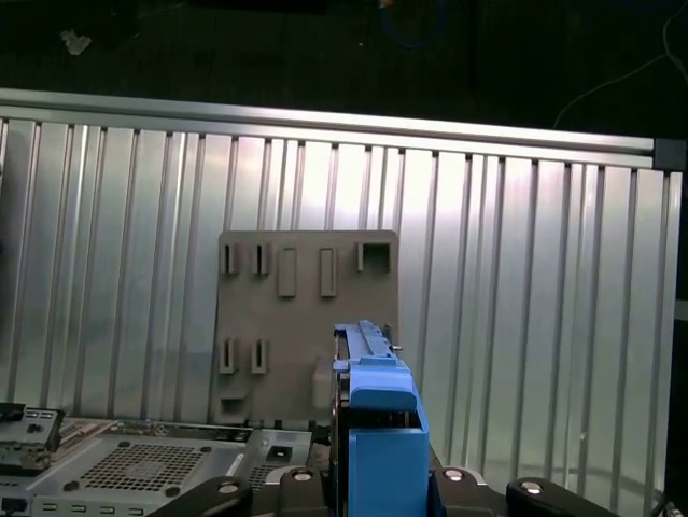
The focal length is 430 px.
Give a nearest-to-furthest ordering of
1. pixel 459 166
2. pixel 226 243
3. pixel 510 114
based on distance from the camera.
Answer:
1. pixel 226 243
2. pixel 459 166
3. pixel 510 114

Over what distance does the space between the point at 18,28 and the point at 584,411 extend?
5.976 feet

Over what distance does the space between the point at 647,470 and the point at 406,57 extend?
125.1cm

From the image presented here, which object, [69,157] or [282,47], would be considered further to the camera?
[282,47]

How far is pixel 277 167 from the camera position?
50.3 cm

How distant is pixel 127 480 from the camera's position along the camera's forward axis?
351mm

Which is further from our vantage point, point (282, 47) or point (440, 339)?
point (282, 47)

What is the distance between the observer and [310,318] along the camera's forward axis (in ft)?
1.600

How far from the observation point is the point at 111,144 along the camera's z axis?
1.652ft

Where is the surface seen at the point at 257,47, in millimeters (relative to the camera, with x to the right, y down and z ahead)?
(-277, -675, 1367)

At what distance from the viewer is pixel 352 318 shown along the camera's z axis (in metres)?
0.486

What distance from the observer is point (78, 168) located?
502mm

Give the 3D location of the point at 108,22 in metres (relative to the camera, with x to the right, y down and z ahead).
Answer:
(-0.760, -0.761, 1.367)

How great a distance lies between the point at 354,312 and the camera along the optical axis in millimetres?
487

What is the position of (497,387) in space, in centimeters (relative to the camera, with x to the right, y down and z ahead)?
(18.0, 15.0, 49.3)

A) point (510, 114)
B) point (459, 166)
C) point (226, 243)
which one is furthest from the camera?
point (510, 114)

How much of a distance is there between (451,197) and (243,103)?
1054 millimetres

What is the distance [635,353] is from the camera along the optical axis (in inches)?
19.39

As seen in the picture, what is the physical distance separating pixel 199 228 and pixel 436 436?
368 millimetres

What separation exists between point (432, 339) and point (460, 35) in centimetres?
121.2

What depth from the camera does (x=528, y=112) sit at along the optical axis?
134.0cm

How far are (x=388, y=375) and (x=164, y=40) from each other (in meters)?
1.566
